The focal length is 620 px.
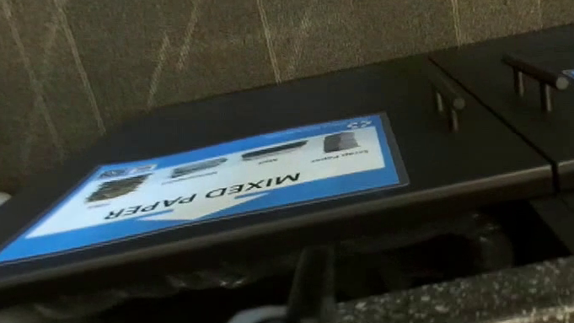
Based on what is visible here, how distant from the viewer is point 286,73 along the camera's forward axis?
3.344ft

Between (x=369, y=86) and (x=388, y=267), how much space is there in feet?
1.305

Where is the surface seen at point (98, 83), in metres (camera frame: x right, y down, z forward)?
(-0.297, -0.125, 1.056)

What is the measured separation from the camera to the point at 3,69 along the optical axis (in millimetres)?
1064

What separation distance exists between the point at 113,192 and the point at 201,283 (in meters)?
0.171

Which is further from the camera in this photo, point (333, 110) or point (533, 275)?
point (333, 110)

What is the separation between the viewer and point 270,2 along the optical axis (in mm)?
987

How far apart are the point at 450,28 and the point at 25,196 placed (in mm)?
659

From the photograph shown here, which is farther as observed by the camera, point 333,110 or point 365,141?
point 333,110

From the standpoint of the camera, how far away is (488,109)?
0.540m

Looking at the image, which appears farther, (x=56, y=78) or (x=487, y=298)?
(x=56, y=78)

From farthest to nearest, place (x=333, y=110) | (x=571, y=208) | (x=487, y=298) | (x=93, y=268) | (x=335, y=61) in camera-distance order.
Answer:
(x=335, y=61) → (x=333, y=110) → (x=93, y=268) → (x=571, y=208) → (x=487, y=298)

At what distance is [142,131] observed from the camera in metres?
0.821

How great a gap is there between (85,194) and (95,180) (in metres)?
0.051

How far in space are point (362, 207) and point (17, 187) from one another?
89.1 centimetres

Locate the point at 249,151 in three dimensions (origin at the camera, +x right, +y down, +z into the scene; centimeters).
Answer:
(-3.4, -0.9, 58.5)

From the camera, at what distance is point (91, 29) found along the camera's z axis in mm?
1030

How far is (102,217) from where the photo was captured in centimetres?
49.4

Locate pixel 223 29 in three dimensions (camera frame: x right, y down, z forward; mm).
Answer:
(-96, -207, 1007)

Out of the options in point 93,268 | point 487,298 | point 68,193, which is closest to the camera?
point 487,298

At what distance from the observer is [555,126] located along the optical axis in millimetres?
442

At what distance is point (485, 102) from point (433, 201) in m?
0.218

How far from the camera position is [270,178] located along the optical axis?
1.590 ft
